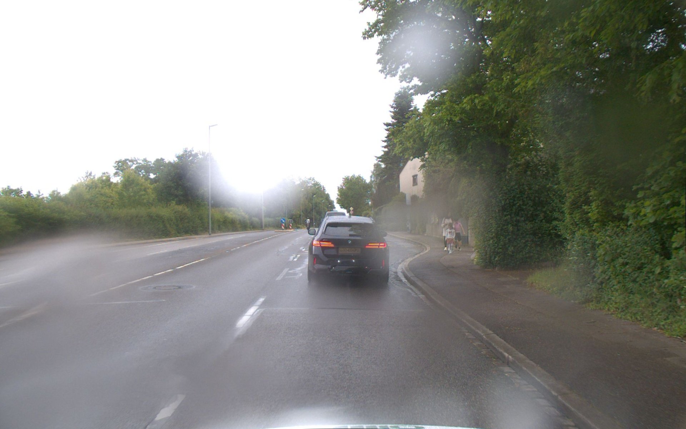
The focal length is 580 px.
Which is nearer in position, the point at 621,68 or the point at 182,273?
the point at 621,68

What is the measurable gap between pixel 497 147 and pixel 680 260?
33.5 feet

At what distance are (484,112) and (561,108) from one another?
525 centimetres

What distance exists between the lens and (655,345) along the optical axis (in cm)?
627

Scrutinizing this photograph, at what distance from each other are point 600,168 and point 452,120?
18.3 ft

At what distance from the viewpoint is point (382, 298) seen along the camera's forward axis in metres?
12.1

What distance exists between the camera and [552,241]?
48.0 ft

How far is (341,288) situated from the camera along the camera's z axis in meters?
12.2

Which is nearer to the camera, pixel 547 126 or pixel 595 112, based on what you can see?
pixel 595 112

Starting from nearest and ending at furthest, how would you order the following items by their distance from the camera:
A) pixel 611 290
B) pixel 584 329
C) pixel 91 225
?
pixel 584 329
pixel 611 290
pixel 91 225

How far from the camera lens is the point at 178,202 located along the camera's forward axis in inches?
2153

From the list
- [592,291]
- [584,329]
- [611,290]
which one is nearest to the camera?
[584,329]

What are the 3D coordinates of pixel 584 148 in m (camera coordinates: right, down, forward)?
(3.80, -0.95, 9.27)

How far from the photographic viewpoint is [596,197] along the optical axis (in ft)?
29.3

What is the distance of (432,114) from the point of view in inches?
636

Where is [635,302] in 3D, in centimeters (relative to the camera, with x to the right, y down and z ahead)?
(383, 116, 770)

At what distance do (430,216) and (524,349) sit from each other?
3601cm

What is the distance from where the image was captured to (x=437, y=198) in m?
33.3

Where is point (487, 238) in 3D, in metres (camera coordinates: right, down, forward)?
(3.59, 0.68, 14.88)

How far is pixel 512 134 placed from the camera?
15.4 metres

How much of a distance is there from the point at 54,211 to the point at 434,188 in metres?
22.0

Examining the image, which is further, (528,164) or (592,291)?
(528,164)

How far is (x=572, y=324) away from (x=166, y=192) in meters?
51.5
